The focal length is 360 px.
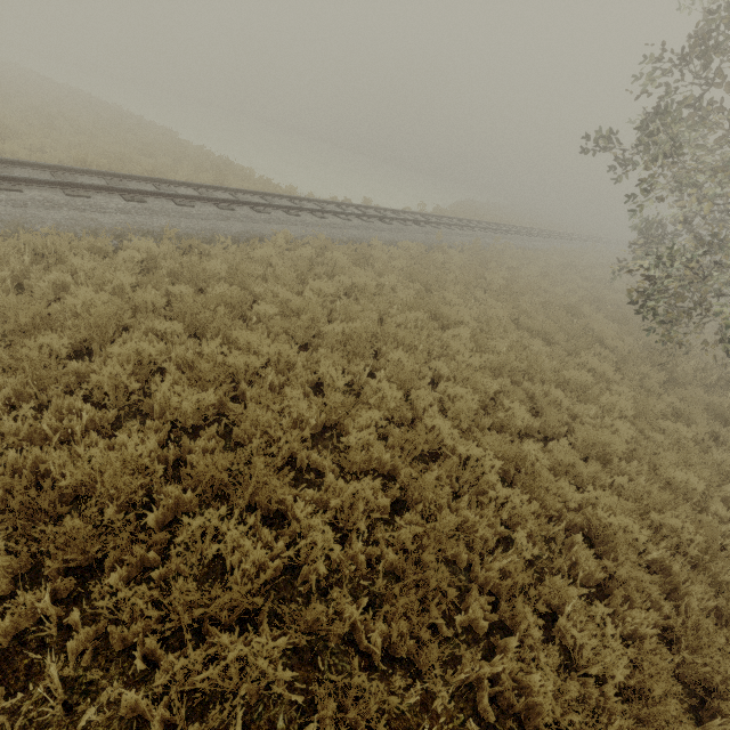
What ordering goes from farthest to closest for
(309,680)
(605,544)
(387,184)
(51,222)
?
(387,184)
(51,222)
(605,544)
(309,680)

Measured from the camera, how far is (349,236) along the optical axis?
13141 mm

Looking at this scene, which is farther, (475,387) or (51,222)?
(51,222)

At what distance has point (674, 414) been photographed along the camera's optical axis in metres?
8.68

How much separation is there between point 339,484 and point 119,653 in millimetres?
2184

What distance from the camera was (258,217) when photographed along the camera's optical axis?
38.0 feet

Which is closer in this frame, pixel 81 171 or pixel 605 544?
pixel 605 544

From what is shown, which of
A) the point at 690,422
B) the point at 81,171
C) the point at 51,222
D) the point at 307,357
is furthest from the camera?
the point at 81,171

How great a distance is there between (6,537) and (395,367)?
17.1 ft

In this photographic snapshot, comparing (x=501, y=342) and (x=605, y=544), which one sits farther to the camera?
(x=501, y=342)

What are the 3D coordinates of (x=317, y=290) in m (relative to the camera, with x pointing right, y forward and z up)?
(-1.10, 8.48, 1.74)

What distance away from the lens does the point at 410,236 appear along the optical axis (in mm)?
15812

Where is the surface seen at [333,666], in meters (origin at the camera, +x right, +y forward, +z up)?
(-0.27, 3.10, -2.57)

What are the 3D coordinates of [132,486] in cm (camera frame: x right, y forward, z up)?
(-218, 342, -114)

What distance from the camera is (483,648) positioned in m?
3.53

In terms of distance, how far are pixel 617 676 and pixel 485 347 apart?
20.1 ft

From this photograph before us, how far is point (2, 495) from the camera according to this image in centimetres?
336

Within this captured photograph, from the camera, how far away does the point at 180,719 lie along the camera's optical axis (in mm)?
2572

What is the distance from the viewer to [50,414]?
13.3 ft

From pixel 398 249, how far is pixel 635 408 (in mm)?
9389

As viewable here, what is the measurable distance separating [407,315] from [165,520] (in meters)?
6.54

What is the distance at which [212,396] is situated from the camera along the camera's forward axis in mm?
4668

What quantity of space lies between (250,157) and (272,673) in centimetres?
3423
